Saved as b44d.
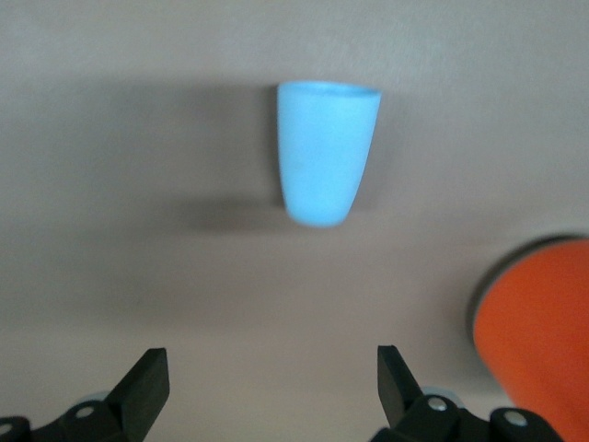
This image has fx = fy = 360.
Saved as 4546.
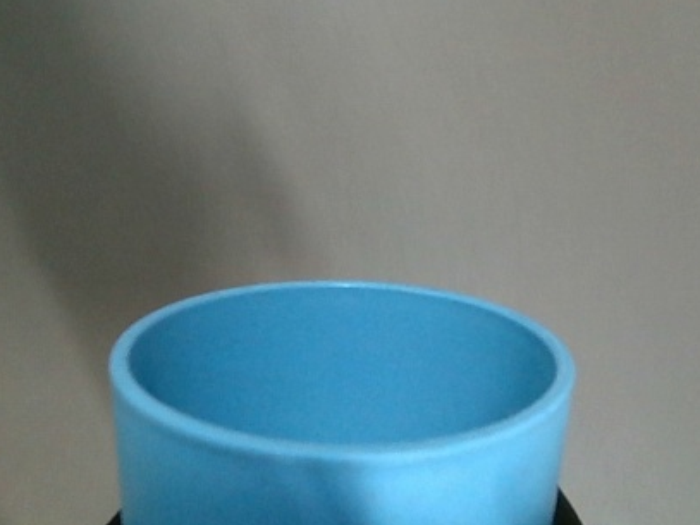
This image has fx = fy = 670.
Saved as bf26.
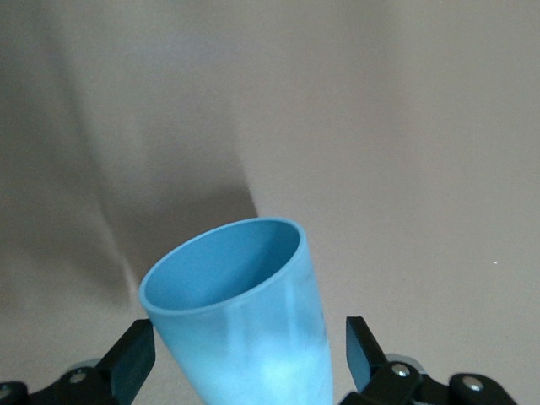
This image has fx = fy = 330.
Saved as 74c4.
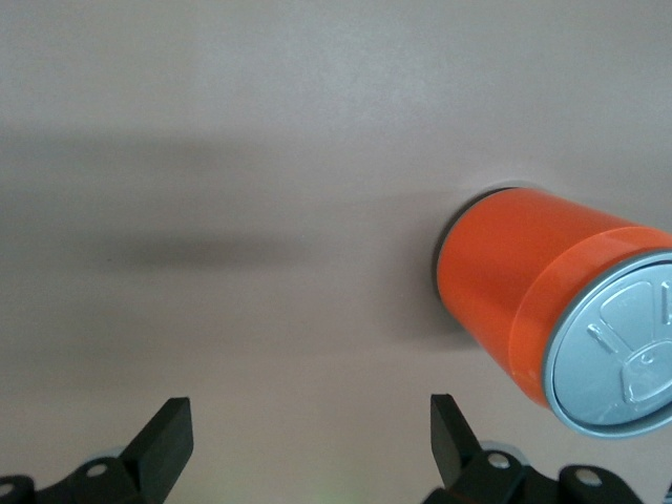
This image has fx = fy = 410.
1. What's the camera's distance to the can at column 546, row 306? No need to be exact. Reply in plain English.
From the lens, the can at column 546, row 306 is about 0.31 meters away.
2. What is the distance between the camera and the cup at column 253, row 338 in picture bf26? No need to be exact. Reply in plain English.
The estimated depth of the cup at column 253, row 338 in picture bf26 from the camera is 0.12 meters.
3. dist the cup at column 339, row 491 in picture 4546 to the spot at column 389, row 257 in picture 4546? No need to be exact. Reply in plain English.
The straight-line distance between the cup at column 339, row 491 in picture 4546 and the spot at column 389, row 257 in picture 4546 is 0.21 meters.
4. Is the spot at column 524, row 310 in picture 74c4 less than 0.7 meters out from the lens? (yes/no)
yes
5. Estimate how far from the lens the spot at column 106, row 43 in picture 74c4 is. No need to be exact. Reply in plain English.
The camera is separated from the spot at column 106, row 43 in picture 74c4 by 0.36 meters.
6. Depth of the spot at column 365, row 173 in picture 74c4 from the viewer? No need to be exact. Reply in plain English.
By my estimate, the spot at column 365, row 173 in picture 74c4 is 0.44 meters from the camera.
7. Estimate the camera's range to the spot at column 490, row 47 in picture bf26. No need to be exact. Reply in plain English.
The depth at the spot at column 490, row 47 in picture bf26 is 0.26 meters.
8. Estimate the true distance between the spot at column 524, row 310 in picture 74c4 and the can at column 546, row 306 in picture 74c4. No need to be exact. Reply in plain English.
The can at column 546, row 306 in picture 74c4 lies at a distance from the spot at column 524, row 310 in picture 74c4 of about 0.02 meters.
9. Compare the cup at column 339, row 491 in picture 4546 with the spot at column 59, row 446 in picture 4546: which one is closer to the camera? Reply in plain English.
Depth-wise, of the cup at column 339, row 491 in picture 4546 and the spot at column 59, row 446 in picture 4546, the nearer is the cup at column 339, row 491 in picture 4546.
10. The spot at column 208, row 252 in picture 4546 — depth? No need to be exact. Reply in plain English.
The spot at column 208, row 252 in picture 4546 has a depth from the camera of 0.29 meters.
